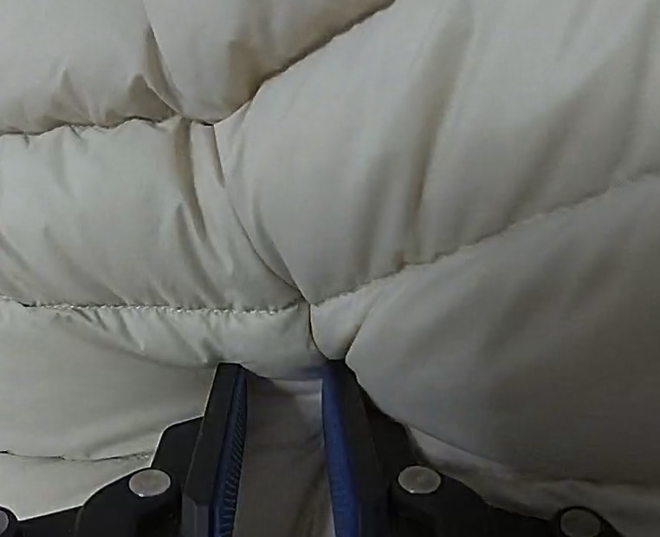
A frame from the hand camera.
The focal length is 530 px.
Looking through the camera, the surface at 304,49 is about 89 mm away.
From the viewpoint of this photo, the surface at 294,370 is 112 mm away.
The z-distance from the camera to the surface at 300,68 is 87 mm.
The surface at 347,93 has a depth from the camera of 80 mm.
